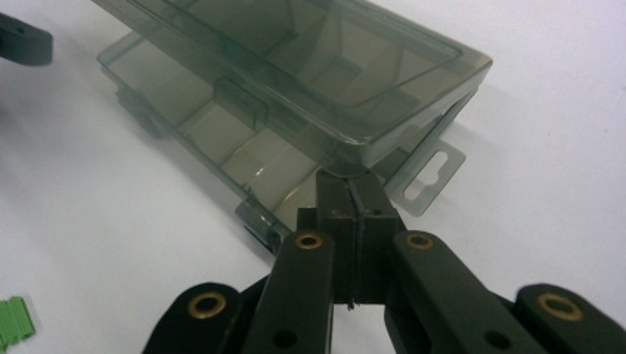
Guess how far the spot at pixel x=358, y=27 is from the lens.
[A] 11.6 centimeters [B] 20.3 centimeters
B
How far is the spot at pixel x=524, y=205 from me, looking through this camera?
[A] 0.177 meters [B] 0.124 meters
A
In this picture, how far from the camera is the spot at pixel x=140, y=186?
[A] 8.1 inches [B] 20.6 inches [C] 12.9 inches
A
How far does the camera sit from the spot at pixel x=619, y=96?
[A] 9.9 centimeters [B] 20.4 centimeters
B
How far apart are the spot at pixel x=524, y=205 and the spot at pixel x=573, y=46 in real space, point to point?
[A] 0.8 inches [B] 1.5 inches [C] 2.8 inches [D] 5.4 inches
D
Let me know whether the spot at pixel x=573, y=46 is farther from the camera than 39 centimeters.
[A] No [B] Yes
A
